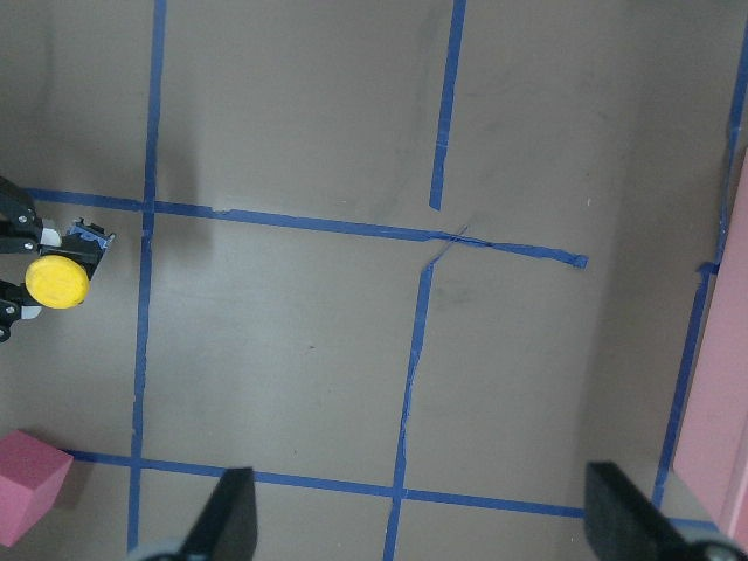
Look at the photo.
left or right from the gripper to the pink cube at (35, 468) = Left
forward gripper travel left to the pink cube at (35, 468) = 29.2 cm
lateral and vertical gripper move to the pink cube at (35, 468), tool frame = 31.0 cm to the left, then 13.5 cm down
